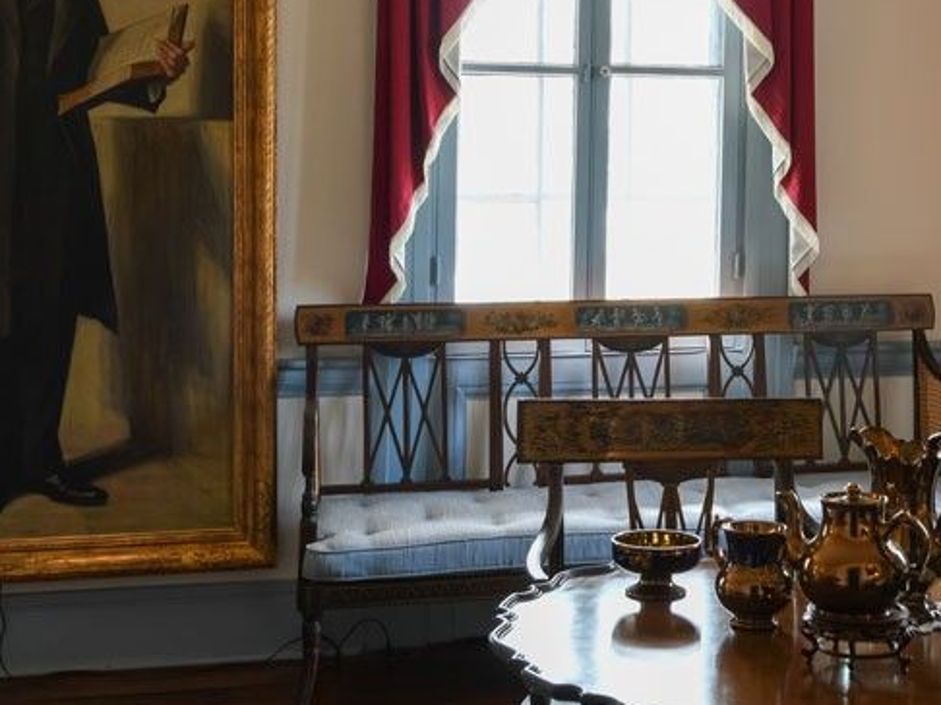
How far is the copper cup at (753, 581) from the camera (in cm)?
273.2
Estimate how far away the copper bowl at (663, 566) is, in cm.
297.5
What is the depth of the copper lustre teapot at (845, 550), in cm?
256.8
